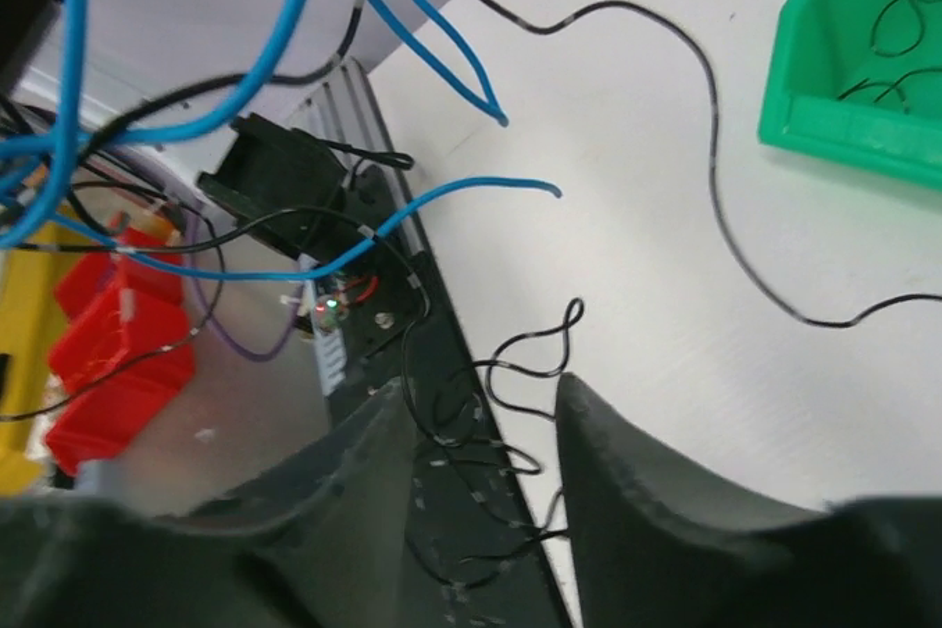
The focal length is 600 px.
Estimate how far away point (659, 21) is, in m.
0.447
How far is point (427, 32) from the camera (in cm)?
62.8
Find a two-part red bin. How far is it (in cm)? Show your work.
Pixel: (118, 298)
Edge pixels: (117, 454), (126, 257)
Apparent size = √((126 − 117)² + (454 − 257)²) = 197 px
Physical size ≈ 20.9 cm
Distance = focal length × physical size ÷ apparent size = 600 × 20.9 ÷ 197 = 63.7 cm
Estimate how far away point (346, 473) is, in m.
0.086
